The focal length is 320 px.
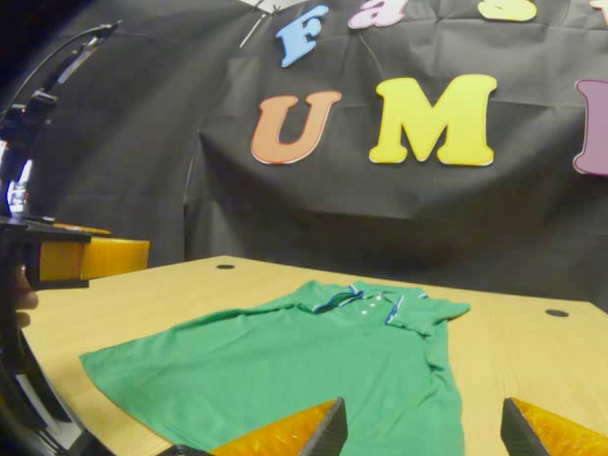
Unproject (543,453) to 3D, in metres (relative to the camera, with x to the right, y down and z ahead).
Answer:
(0.069, 0.085, 0.054)

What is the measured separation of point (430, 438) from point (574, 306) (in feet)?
2.06

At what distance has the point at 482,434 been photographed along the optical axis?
6.50 inches

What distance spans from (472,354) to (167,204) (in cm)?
111.2

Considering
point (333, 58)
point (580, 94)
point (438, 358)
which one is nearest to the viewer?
point (438, 358)

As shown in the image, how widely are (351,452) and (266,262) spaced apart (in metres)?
0.94

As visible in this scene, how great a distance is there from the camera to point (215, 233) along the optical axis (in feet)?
3.94

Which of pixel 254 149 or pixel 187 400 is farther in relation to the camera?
pixel 254 149

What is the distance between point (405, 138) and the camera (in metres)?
0.82

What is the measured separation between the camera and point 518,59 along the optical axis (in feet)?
2.05

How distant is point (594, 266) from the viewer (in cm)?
52.1

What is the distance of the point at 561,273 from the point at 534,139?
404mm

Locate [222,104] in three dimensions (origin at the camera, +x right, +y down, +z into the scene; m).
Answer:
(-0.380, -0.561, 1.178)

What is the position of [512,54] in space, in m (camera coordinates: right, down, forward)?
(0.510, -0.604, 0.636)

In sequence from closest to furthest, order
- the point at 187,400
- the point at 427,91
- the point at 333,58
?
the point at 187,400
the point at 427,91
the point at 333,58

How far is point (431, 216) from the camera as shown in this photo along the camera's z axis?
2.517 ft

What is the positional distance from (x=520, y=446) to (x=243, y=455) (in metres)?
0.11

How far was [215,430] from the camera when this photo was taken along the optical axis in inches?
7.70

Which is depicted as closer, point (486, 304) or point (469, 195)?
point (486, 304)

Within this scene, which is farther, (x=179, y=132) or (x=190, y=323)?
(x=179, y=132)

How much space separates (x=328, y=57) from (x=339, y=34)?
0.14 meters

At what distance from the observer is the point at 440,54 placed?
767 millimetres

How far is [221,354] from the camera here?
335mm
